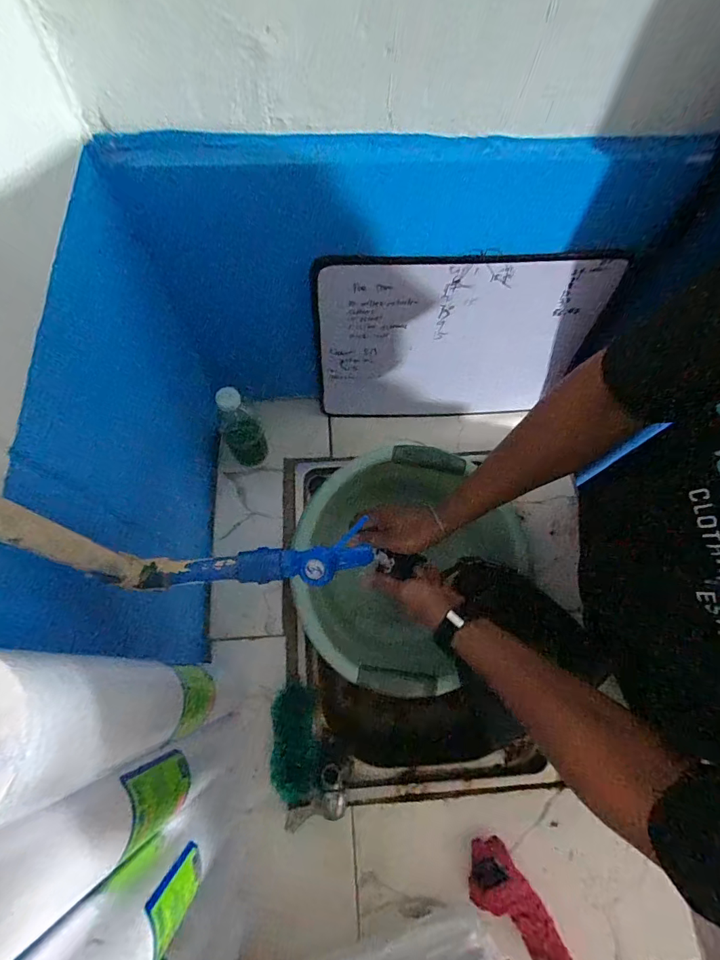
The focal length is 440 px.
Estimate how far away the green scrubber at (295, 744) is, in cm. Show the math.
Endpoints: (296, 681), (293, 808)
Actual size ≈ 16.6 cm
Size in pixels = √((296 − 293)² + (808 − 681)²) = 127 px
Depth = focal length × actual size ÷ size in pixels = 440 × 16.6 ÷ 127 = 57.5 cm
